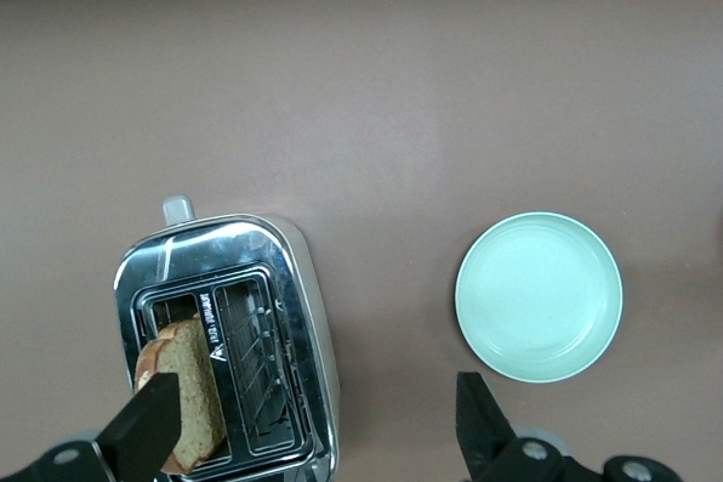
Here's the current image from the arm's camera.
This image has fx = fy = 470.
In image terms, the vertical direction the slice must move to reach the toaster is up.
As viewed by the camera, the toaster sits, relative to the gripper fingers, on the left.
